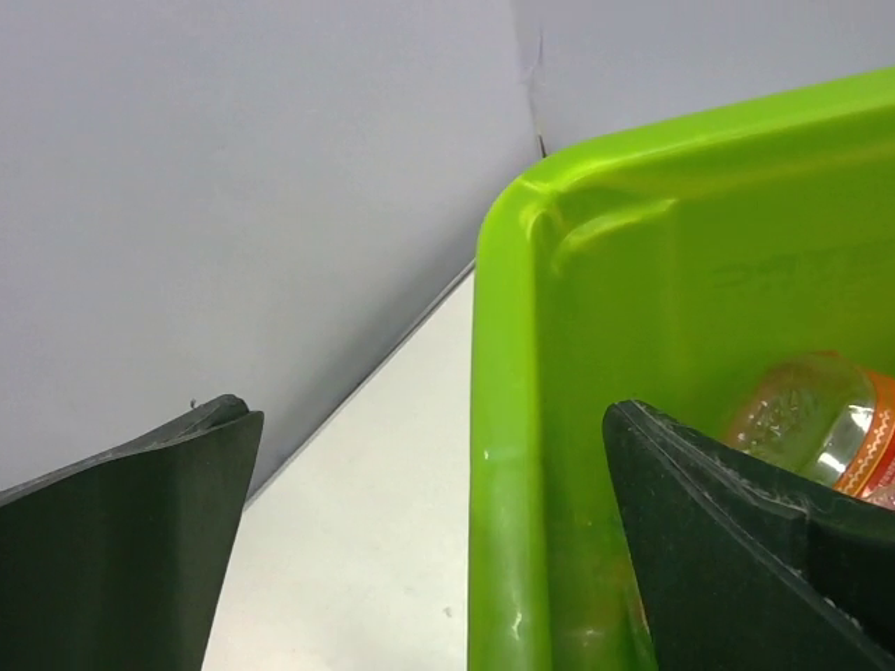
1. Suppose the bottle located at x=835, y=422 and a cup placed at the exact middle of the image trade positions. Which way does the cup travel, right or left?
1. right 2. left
1.
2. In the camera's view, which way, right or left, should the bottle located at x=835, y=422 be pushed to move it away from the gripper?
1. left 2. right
2.
